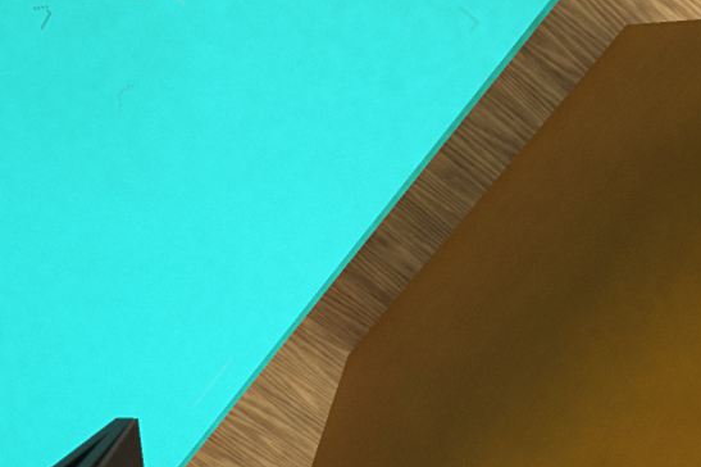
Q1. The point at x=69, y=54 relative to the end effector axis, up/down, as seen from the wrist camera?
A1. up 6.1 cm

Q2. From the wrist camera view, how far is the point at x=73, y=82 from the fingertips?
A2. 14.6 cm

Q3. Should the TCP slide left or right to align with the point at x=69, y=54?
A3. left

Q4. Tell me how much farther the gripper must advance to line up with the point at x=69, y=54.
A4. 9.5 cm

